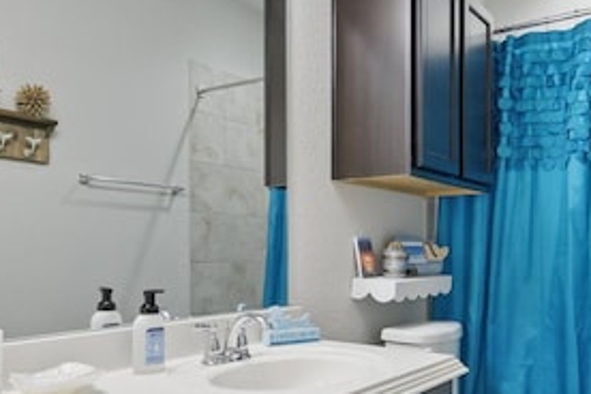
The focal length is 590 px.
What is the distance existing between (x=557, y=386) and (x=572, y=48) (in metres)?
1.28

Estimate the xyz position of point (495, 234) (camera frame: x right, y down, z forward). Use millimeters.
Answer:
(819, 161, 2395)

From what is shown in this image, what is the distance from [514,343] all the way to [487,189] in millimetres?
623

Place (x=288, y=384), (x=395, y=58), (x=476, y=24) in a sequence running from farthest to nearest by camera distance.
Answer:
(x=476, y=24), (x=395, y=58), (x=288, y=384)

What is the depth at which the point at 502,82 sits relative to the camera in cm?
242

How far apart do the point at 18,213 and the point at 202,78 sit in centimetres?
58

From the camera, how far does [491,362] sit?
2348 millimetres

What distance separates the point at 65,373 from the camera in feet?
3.39

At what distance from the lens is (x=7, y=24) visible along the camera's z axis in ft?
3.70

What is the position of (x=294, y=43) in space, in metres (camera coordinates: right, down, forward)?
(0.00, -0.44, 1.81)

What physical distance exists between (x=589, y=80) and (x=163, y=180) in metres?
1.67

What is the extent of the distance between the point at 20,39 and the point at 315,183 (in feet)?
3.11

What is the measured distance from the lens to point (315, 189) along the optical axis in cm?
186

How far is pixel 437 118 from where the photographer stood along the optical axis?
1.96 m

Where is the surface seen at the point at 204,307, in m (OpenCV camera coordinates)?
(-0.23, 0.28, 1.50)

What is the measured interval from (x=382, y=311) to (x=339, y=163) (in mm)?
607

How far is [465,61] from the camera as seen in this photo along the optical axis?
216 centimetres

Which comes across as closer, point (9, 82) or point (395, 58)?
point (9, 82)

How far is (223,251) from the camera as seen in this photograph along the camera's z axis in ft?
5.10

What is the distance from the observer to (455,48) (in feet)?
6.89

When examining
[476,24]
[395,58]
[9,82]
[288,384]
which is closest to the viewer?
[9,82]

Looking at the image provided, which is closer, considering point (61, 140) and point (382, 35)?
point (61, 140)

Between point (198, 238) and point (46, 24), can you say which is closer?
point (46, 24)
